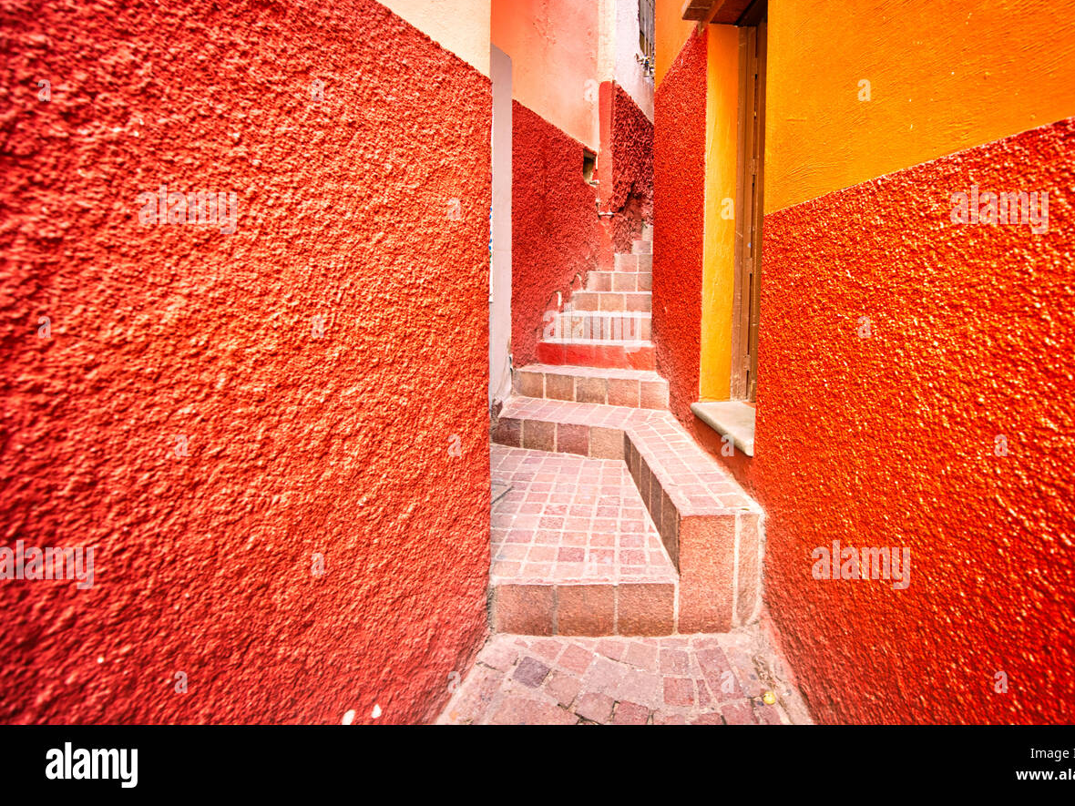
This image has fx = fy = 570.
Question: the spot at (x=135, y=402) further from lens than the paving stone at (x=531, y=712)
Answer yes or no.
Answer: No.

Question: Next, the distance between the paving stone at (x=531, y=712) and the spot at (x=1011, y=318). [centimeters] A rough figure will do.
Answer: 176 cm.

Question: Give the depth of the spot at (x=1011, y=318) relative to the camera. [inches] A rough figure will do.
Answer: 48 in.

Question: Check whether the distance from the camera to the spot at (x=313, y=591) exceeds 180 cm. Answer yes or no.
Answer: No.

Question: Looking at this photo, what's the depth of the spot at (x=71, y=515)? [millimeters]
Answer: 1090 mm.

